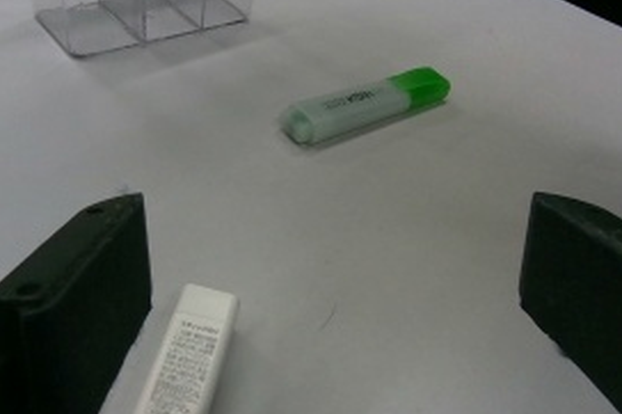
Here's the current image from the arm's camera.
Query: For someone being photographed and looking back at this camera, is the white eraser on their left or right?
Result: right
Query: If the white eraser were slid straight up to the top edge of the photo, would it still be in the right half?
Result: no
